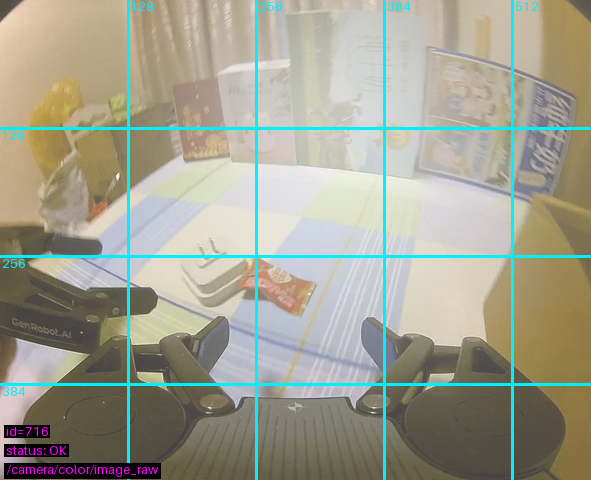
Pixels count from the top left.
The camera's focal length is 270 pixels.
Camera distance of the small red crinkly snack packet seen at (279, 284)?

0.250 metres

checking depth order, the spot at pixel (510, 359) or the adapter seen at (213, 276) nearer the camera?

the spot at pixel (510, 359)

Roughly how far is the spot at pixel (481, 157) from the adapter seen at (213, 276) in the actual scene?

0.445 metres

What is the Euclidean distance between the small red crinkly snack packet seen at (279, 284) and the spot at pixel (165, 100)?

1.819 metres

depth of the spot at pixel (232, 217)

0.368 metres

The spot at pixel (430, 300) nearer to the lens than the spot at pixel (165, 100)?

yes

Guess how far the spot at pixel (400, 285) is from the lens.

0.259 metres

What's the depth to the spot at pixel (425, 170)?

0.432 metres

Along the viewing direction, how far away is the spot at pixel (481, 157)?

0.368 metres

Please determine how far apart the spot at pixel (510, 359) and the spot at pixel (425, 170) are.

0.370 metres

